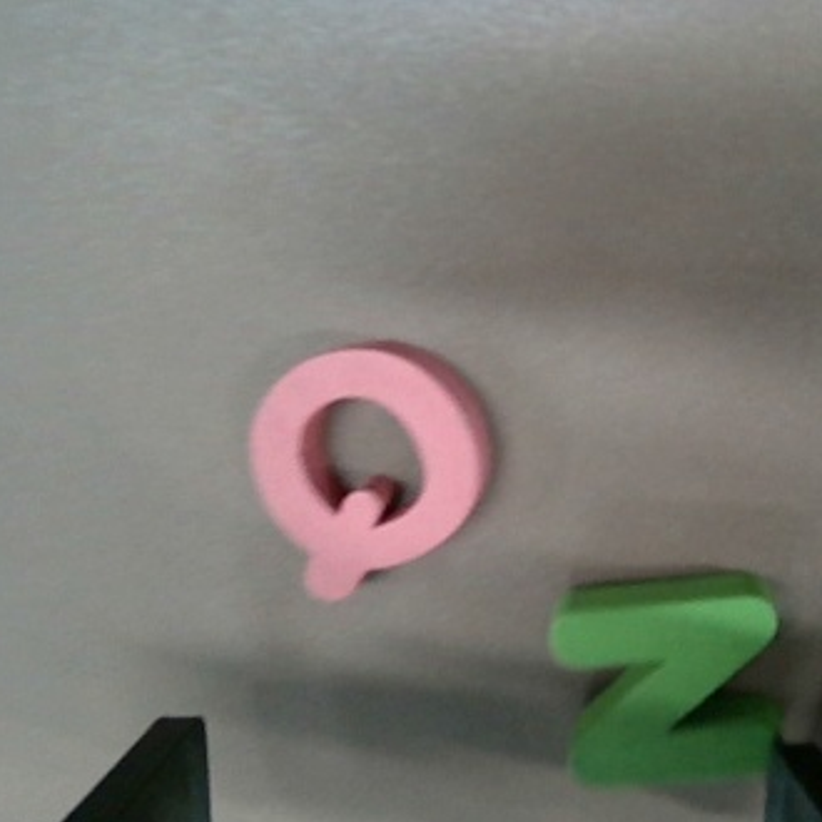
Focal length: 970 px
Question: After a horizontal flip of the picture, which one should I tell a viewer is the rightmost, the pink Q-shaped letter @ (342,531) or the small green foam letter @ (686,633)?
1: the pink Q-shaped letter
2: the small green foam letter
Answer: 1

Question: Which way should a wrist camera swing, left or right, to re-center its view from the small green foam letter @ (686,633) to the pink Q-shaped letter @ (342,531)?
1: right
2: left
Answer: 2

